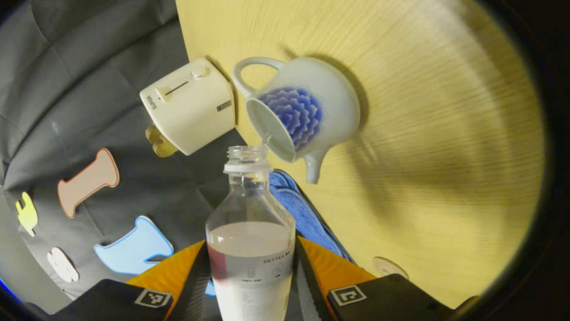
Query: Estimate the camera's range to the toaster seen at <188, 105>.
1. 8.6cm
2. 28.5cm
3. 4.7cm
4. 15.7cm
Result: 2.
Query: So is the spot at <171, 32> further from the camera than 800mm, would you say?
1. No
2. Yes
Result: 1.
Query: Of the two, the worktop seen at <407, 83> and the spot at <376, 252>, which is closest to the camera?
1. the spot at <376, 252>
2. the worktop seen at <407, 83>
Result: 2.
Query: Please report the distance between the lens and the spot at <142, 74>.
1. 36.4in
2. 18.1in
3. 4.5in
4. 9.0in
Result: 2.
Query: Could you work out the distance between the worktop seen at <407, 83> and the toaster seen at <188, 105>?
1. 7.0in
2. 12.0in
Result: 2.
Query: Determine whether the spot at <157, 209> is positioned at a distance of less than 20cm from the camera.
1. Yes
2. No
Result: 2.
